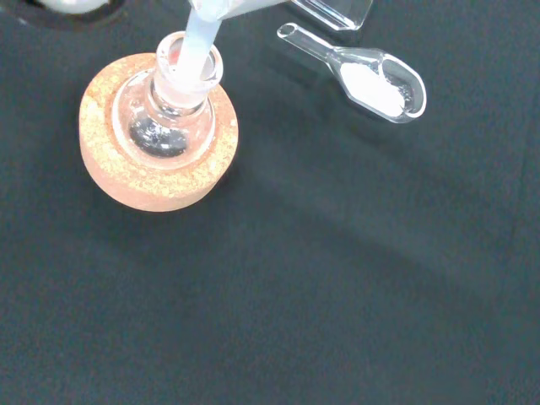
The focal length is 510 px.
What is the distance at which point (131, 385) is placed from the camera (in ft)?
0.822

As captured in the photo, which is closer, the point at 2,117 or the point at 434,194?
the point at 2,117

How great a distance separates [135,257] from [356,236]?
0.431ft

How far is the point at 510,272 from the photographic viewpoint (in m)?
0.348

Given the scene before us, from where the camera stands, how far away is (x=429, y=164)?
13.71 inches

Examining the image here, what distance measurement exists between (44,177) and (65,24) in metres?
0.089

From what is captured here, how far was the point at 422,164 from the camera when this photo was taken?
0.346 meters

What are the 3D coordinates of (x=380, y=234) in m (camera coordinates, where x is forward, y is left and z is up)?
(0.321, -0.067, -0.020)

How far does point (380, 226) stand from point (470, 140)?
0.103 m

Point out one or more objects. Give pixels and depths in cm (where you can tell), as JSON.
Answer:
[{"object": "cork ring", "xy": [109, 177]}, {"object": "scoop", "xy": [377, 79], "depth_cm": 33.7}]

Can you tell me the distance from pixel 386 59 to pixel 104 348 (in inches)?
9.24

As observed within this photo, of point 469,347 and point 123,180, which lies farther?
point 469,347

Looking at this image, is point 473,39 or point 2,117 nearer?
point 2,117

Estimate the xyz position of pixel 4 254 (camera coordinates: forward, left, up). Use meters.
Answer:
(0.247, 0.127, -0.024)

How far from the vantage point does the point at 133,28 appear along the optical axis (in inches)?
11.80

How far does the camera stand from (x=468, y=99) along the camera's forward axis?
376mm

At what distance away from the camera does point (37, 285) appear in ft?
0.814

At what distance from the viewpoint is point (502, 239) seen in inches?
13.88
